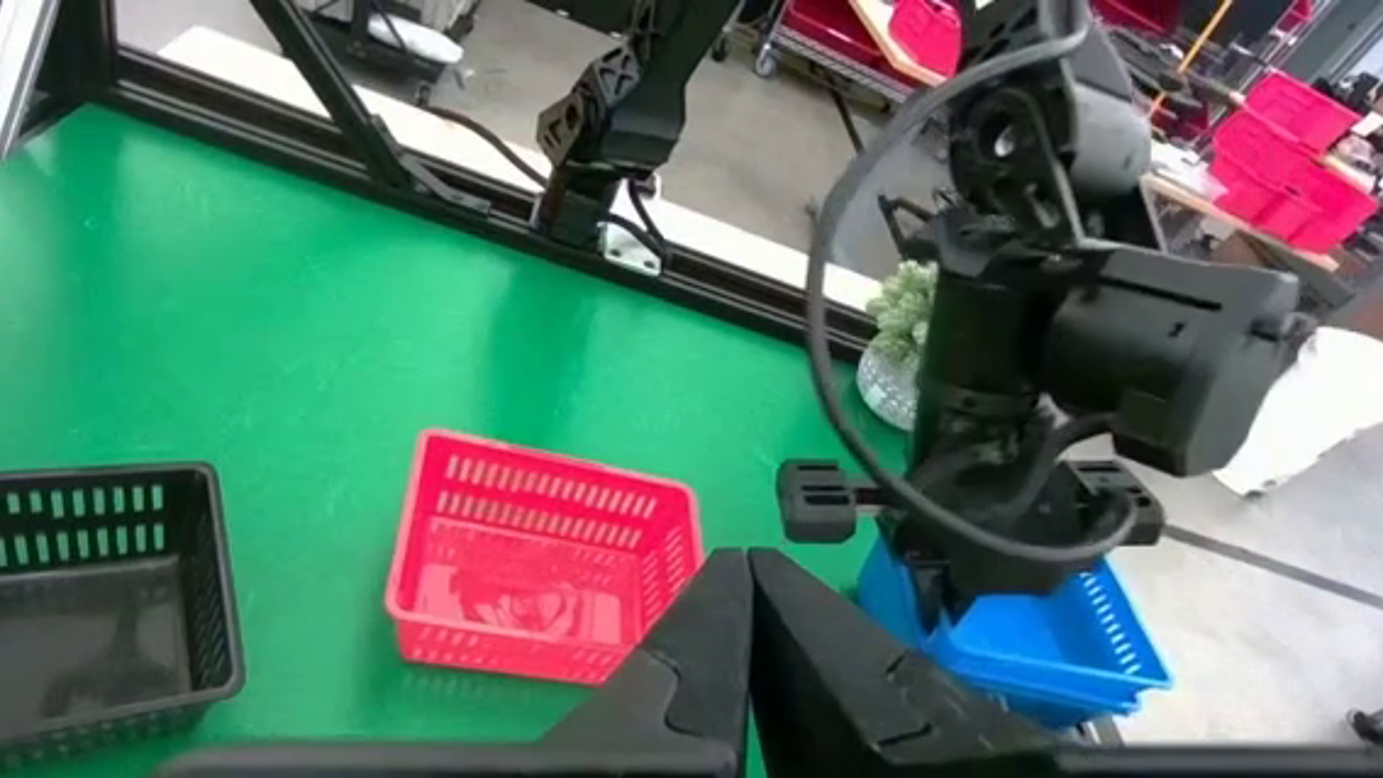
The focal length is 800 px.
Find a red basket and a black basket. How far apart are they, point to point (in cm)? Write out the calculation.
Red basket: pixel (547, 557), depth ~ 44.0 cm
Black basket: pixel (59, 596), depth ~ 32.7 cm
Difference in the image plane ~ 18.7 cm
Depth difference = 44.0 - 32.7 = 11.3 cm
Straight-line distance = sqrt(difference in the image plane**2 + depth difference**2) = sqrt(18.7**2 + 11.3**2) = 21.8 cm
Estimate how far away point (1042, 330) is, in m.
0.325
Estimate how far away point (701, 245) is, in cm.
74.4
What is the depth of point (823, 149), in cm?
367.9
